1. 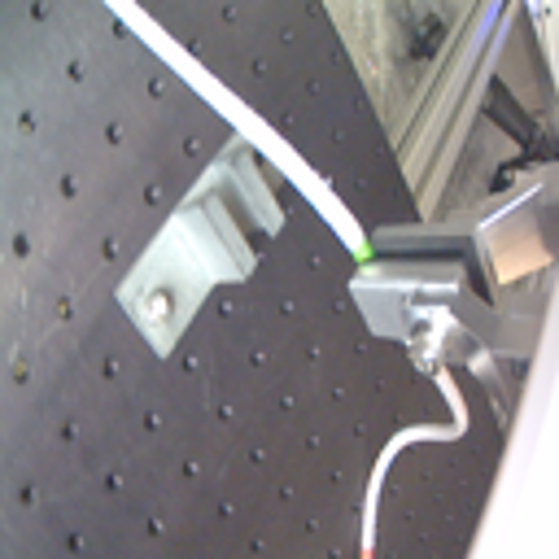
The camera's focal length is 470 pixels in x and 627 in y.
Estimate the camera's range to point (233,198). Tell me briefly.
Maybe 19.9 centimetres.
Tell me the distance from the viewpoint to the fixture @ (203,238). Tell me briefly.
Roughly 17.9 centimetres from the viewpoint.
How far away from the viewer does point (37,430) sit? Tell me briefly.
Somewhere near 15.4 centimetres.
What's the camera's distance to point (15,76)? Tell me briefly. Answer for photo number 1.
I'd say 14.9 centimetres.
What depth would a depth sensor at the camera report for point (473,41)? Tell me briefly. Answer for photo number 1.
37.1 centimetres from the camera.
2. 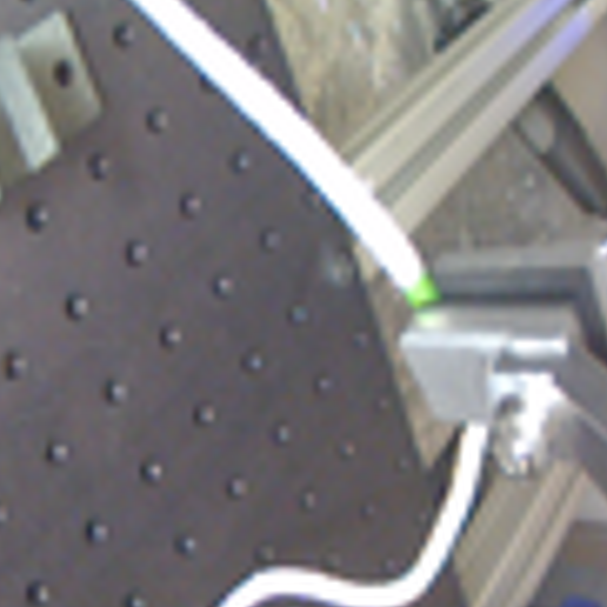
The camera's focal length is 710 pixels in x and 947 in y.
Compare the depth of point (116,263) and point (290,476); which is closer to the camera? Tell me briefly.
Point (116,263).
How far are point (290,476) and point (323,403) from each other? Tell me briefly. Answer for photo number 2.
I'd say 2.6 centimetres.
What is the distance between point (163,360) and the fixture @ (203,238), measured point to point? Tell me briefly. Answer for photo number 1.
Around 4.1 centimetres.
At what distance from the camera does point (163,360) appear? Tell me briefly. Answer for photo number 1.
I'd say 18.5 centimetres.
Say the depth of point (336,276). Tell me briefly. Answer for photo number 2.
It's roughly 28.2 centimetres from the lens.
